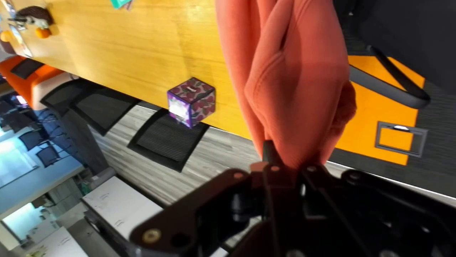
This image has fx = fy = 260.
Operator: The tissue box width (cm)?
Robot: 18.7
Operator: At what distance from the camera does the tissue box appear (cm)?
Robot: 89.6
